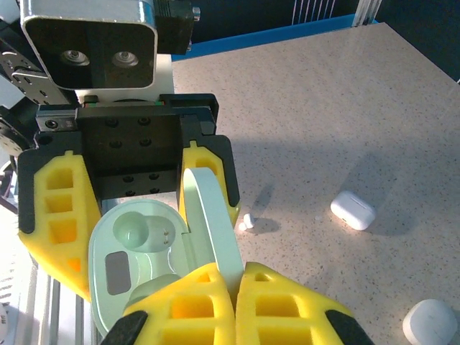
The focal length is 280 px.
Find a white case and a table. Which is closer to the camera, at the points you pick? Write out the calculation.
White case: at (353, 209), depth ≈ 40.0 cm
Table: at (345, 108), depth ≈ 54.8 cm
Comparison: 40.0 < 54.8
Answer: white case
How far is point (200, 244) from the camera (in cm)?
11.5
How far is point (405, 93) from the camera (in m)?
0.569
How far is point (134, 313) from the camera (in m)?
0.062
